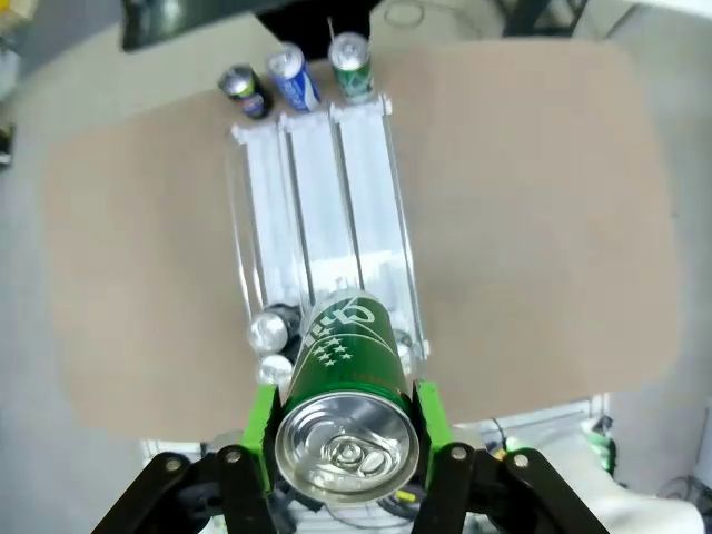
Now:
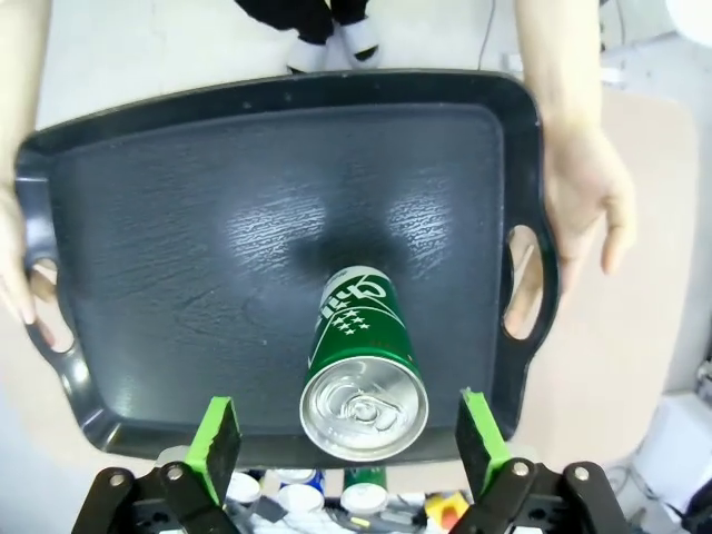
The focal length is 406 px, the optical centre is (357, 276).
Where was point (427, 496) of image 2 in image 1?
hidden
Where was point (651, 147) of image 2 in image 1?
[594, 76]
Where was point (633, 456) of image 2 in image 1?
[691, 466]
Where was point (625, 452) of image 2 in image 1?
[662, 369]
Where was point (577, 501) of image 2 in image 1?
on the gripper
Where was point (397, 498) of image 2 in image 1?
hidden
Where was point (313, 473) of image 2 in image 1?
hidden
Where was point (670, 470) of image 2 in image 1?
out of view
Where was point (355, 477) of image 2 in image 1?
hidden
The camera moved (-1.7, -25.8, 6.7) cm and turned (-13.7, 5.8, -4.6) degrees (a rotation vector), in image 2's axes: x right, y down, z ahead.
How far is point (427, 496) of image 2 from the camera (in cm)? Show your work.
In image 1: hidden, so can't triangulate
Estimated depth ≈ 76.6 cm
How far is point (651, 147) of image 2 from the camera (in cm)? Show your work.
In image 1: (594, 76)
Lens distortion: too large to triangulate
Estimated depth ≈ 42.3 cm
